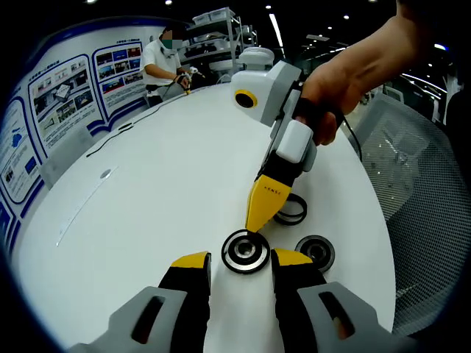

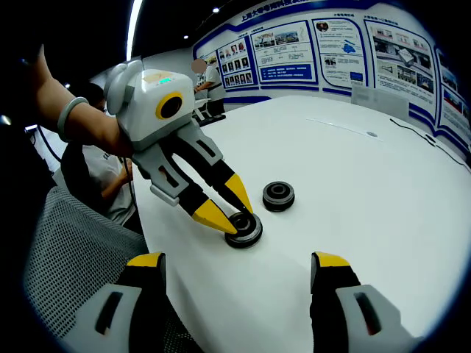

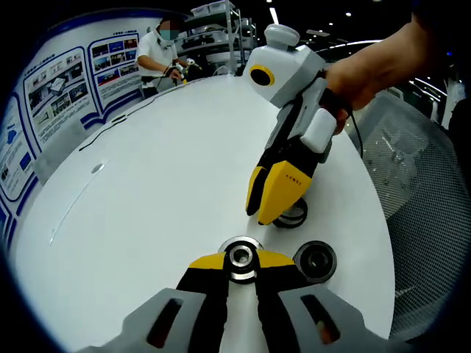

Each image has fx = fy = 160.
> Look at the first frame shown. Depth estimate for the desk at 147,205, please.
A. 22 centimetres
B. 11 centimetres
A.
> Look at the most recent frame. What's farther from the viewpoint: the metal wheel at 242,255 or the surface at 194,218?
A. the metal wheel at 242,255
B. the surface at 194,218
B.
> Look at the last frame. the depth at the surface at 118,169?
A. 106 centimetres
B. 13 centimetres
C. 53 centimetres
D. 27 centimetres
D.
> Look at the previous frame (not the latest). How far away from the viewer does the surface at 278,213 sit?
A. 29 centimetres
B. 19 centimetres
B.
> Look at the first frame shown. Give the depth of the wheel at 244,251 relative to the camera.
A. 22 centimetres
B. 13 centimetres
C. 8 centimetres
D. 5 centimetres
B.
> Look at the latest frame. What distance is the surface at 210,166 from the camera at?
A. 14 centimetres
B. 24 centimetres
B.
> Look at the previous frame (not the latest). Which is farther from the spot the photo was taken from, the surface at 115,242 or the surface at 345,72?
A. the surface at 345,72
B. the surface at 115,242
A.
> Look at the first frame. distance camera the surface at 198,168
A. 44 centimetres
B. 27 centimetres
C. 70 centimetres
B.
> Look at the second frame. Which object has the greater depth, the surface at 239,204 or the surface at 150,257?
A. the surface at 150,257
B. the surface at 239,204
B.
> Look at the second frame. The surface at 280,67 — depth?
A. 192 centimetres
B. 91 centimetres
A.
